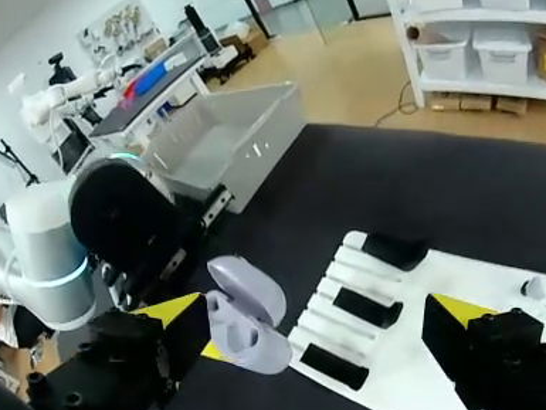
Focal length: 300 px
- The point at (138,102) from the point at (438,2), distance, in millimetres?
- Around 1745 millimetres
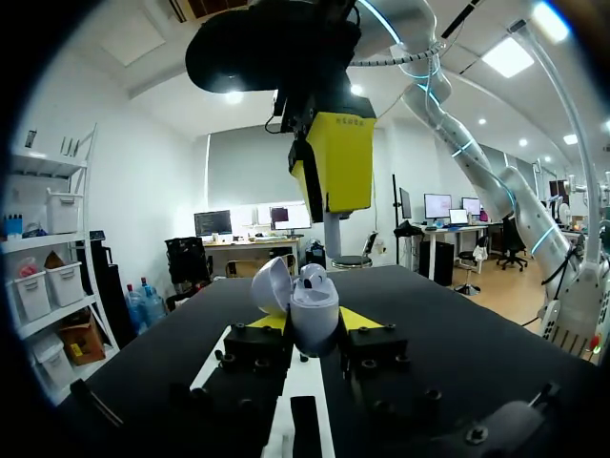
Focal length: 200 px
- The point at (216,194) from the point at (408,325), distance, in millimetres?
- Around 3077 millimetres
